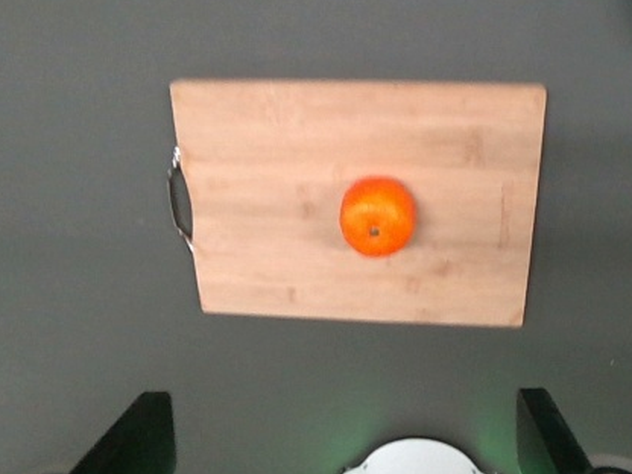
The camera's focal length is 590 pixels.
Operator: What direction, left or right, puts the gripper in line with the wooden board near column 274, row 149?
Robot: left
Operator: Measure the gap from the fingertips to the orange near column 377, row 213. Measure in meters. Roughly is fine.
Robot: 0.34 m
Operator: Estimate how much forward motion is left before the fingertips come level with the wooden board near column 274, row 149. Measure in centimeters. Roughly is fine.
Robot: 38 cm
